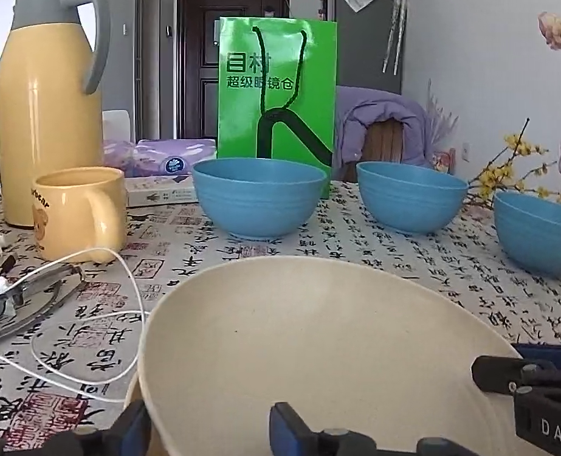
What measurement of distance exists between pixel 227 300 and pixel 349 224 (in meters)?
0.363

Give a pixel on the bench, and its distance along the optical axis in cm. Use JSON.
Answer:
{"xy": [338, 243], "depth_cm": 48.9}

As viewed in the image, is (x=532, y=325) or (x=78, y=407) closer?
(x=78, y=407)

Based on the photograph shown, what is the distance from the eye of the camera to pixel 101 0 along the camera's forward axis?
43.4cm

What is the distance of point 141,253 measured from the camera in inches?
16.54

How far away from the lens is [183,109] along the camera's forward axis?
4771mm

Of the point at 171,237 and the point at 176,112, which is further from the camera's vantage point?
the point at 176,112

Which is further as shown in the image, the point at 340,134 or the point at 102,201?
the point at 340,134

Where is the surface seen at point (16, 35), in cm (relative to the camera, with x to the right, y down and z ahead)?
(-29.2, -23.9, 43.2)

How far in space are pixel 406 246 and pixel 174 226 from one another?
0.263 meters

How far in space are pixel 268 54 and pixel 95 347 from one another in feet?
1.616

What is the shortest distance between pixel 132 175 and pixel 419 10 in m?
2.597

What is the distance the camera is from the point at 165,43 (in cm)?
415.2

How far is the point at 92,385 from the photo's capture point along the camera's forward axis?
0.228m

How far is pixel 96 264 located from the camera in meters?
0.389

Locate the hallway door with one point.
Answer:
(211, 55)

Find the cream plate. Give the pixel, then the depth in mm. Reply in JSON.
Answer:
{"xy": [326, 346], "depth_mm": 230}

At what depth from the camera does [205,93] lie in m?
4.745

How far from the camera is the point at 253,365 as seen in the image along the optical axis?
0.204 m

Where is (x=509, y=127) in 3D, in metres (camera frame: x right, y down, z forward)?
(0.915, -0.422, 1.619)
